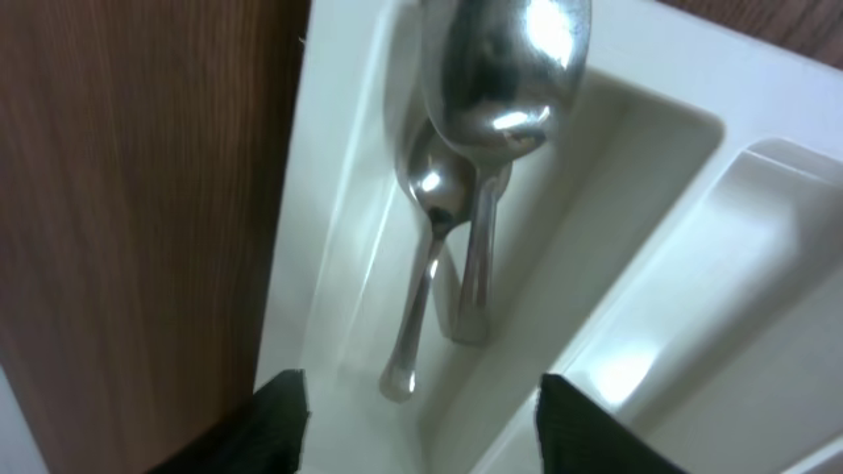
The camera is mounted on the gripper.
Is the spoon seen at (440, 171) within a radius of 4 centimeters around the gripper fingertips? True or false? False
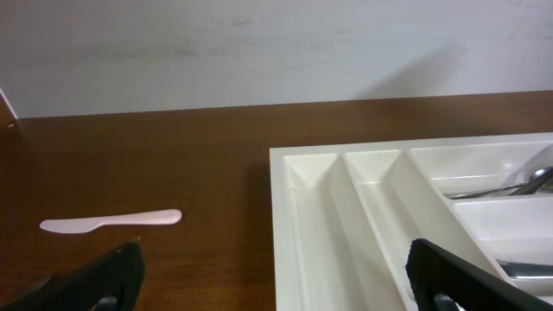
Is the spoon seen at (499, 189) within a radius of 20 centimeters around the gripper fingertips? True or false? False
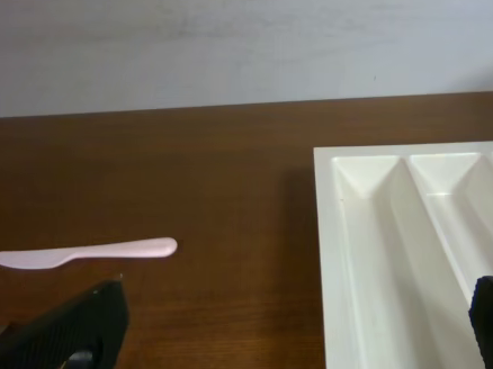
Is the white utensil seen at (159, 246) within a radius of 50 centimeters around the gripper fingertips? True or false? True
